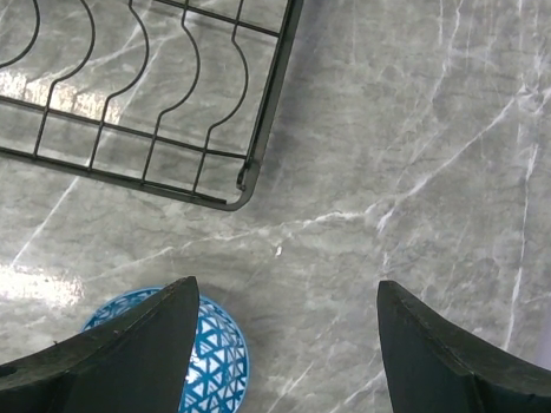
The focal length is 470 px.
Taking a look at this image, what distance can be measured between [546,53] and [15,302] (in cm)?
47.3

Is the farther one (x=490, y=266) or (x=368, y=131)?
(x=490, y=266)

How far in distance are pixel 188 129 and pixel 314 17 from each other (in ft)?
0.424

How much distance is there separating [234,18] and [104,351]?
0.309m

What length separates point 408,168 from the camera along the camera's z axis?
0.381 m

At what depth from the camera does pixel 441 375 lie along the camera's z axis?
7.6 cm

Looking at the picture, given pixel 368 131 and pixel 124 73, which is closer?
pixel 124 73

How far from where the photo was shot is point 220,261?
1.198ft

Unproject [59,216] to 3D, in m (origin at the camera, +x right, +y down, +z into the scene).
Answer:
(-0.157, 0.008, 0.346)

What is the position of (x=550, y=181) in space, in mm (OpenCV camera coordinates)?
(246, -23, 401)

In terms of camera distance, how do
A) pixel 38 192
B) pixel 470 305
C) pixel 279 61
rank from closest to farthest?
pixel 279 61 → pixel 38 192 → pixel 470 305

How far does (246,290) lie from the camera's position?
37.0 cm

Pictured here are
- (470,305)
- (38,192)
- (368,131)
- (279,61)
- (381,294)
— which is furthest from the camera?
(470,305)

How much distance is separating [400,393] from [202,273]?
0.272 meters

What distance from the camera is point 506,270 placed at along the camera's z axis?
40.2 cm

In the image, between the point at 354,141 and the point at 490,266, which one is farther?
the point at 490,266

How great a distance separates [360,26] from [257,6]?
8.1 cm

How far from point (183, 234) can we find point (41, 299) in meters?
0.114

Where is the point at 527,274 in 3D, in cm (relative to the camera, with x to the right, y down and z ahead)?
(23.0, 6.1, 40.5)

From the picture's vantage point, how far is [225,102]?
0.354 metres

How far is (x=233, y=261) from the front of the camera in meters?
0.367

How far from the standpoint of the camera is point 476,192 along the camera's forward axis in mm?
392

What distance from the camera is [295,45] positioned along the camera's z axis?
0.361 metres
